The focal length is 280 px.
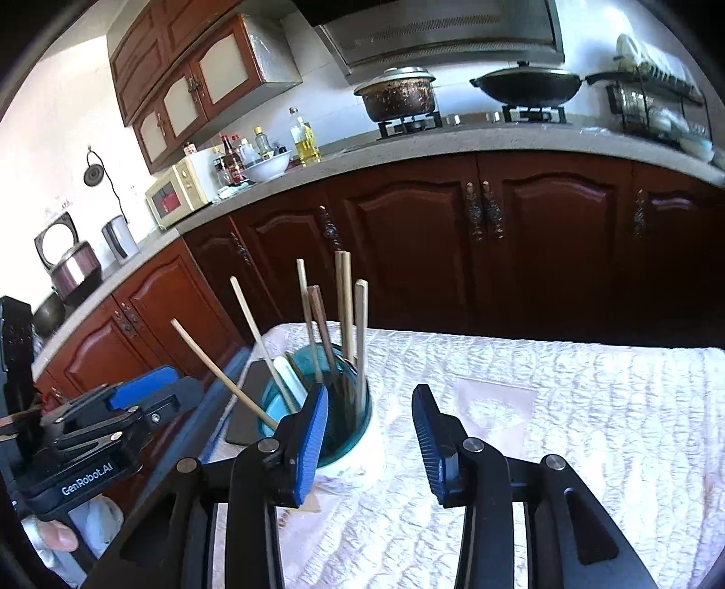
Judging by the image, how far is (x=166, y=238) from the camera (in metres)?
0.943

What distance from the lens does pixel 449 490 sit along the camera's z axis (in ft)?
0.219

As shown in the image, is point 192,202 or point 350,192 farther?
point 192,202

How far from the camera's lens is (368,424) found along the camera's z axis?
225 millimetres

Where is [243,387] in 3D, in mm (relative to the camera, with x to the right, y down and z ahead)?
(-213, 114, 449)

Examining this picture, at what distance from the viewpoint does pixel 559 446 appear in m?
0.236

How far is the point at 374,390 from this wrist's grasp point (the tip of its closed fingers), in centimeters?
25.1

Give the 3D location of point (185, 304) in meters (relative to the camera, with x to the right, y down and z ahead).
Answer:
(-0.808, -0.081, 1.066)

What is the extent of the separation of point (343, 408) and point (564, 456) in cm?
25.6

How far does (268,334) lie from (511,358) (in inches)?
16.30

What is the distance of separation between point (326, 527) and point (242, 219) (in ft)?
2.995

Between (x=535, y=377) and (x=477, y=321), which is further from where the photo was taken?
(x=477, y=321)

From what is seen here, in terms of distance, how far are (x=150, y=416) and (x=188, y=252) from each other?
1.220 metres

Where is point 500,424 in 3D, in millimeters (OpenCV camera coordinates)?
(158, 119, 285)

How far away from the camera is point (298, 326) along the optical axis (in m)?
0.477

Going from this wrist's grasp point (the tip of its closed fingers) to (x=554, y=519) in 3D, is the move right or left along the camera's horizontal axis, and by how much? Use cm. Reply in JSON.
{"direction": "right", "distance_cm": 4.7}

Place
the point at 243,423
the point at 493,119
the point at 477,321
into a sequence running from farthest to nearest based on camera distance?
the point at 477,321 → the point at 493,119 → the point at 243,423

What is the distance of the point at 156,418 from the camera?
11.4 cm

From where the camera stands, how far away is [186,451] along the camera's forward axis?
1.012m

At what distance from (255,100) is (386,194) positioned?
3.052 ft

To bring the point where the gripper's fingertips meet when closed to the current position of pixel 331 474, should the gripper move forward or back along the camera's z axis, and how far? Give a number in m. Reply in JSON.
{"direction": "forward", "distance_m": 0.087}

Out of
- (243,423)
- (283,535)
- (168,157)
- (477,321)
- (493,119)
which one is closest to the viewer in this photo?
(283,535)

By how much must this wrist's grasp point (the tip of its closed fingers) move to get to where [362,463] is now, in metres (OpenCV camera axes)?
(-0.004, 0.093, 0.105)

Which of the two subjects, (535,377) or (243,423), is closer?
(535,377)

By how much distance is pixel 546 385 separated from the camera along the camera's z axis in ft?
0.892

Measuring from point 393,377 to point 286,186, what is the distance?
61.4cm

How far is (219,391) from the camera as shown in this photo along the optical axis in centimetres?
124.2
